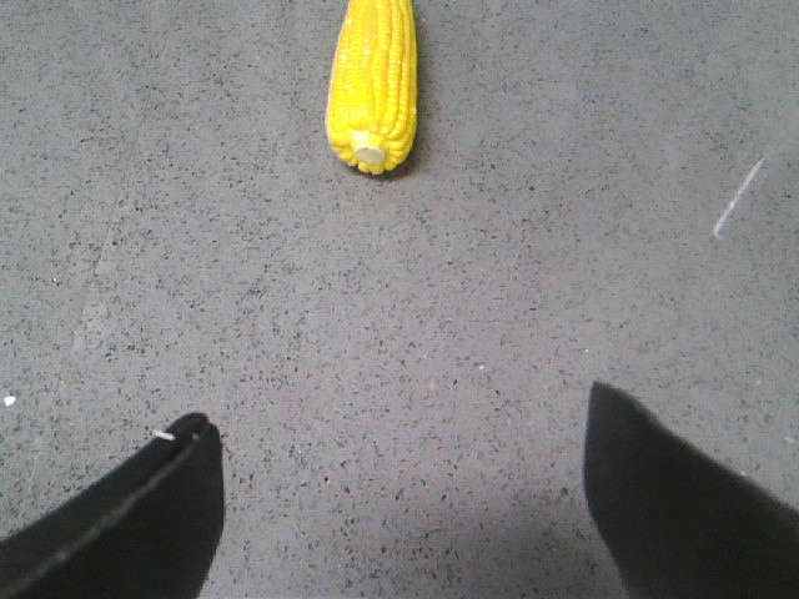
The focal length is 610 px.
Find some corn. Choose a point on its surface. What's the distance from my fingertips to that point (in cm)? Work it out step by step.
Where the fingertips would meet: pixel (411, 453), depth ≈ 11.7 cm
Corn: pixel (370, 119), depth ≈ 33.0 cm
Ahead = object depth - fingertip depth = 33.0 - 11.7 = 21.3 cm
Right of the fingertips ≈ -1.7 cm
Down from the fingertips ≈ -12.1 cm
Distance = sqrt(ahead^2 + right^2 + down^2) = sqrt(21.3^2 + (-1.7)^2 + (-12.1)^2) = 24.6 cm
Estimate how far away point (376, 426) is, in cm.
28.4
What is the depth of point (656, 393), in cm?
29.5
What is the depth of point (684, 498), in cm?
8.2
